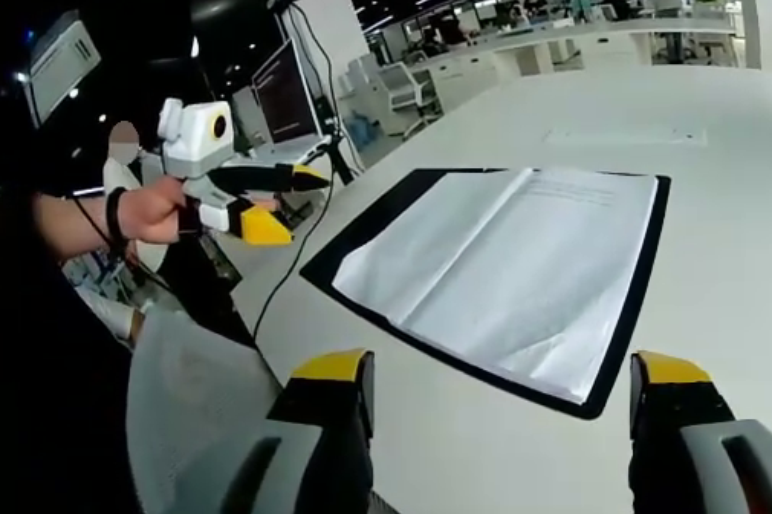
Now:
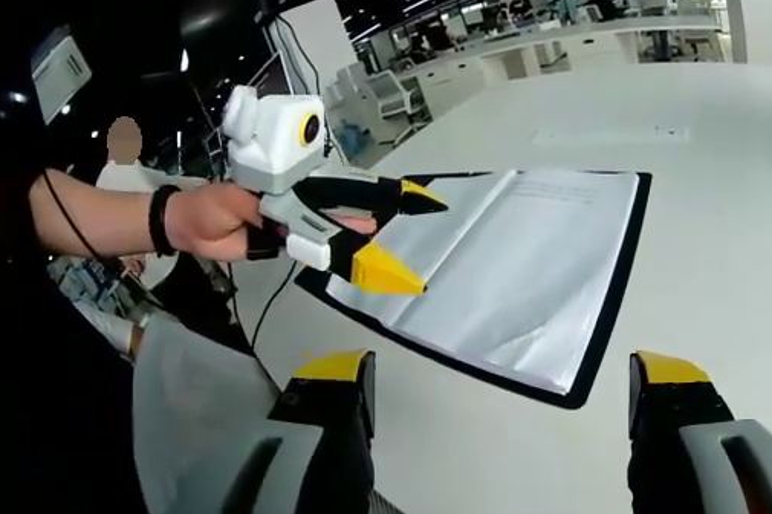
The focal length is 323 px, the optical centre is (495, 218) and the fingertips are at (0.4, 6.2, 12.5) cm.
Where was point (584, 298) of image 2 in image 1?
[603, 304]
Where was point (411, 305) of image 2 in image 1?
[422, 304]
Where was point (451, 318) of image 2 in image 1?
[463, 321]
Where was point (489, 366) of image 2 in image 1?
[503, 372]
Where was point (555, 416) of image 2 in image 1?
[569, 426]
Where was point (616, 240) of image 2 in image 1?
[635, 245]
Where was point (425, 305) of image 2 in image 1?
[436, 304]
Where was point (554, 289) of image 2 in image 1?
[571, 294]
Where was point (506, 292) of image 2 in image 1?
[522, 295]
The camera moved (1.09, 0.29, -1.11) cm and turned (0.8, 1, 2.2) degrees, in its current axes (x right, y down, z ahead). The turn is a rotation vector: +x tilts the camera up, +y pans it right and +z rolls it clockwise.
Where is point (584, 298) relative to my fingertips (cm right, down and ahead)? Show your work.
Match in image 1: (603, 304)
Lens distortion: too large to triangulate
Estimated depth ≈ 25.9 cm
Right of the camera ≈ 7.5 cm
Down from the camera ≈ 6.8 cm
Offset = (right, down, depth) - fingertips = (7.5, 6.8, 25.9) - (0.4, 6.2, 12.5) = (7.1, 0.6, 13.4) cm
Between the fingers? no
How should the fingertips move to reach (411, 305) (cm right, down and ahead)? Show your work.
Match in image 1: (422, 304)
Lens distortion: small
Corrected for the turn = (422, 304) rotated by (-0.8, -1, -2.2) degrees = (419, 312)
Parallax in x = 419 - 411 = 8 px, too small to triangulate
Estimated depth ≈ 32.0 cm
Right of the camera ≈ -8.7 cm
Down from the camera ≈ 9.1 cm
Offset = (right, down, depth) - fingertips = (-8.7, 9.1, 32.0) - (0.4, 6.2, 12.5) = (-9.1, 2.9, 19.5) cm
Between the fingers? no
